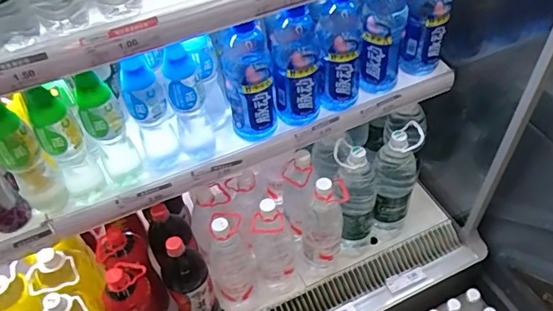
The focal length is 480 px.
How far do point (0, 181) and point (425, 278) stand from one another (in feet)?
3.08

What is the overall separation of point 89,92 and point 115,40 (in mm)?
121

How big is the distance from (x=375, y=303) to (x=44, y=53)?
2.867 ft

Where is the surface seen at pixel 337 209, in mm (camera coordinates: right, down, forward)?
(136, 122, 1039)

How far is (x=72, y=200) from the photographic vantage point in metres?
0.86

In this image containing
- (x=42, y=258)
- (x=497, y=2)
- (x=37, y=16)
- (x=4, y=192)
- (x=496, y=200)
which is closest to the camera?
(x=37, y=16)

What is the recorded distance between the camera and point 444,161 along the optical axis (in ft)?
4.39

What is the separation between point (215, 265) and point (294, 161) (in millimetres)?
295

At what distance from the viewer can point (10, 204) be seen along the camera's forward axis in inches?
31.73

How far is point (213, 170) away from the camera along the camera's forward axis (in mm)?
906

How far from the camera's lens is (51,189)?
2.915ft

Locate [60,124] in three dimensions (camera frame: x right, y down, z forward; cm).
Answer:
(-32.0, -4.3, 73.0)

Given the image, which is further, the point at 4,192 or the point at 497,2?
the point at 497,2

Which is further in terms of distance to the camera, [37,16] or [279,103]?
[279,103]

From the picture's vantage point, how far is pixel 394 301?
112.7 centimetres

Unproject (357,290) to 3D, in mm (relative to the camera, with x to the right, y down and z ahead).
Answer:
(207, 343, 1174)

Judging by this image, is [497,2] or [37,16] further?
[497,2]

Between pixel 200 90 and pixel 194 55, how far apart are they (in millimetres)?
67

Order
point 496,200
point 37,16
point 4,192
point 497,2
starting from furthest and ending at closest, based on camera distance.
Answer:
point 496,200 > point 497,2 > point 4,192 > point 37,16

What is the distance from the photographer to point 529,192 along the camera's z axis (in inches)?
41.27

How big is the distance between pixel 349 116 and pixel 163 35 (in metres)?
0.45

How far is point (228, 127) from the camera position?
0.98 meters

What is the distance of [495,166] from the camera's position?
3.397ft
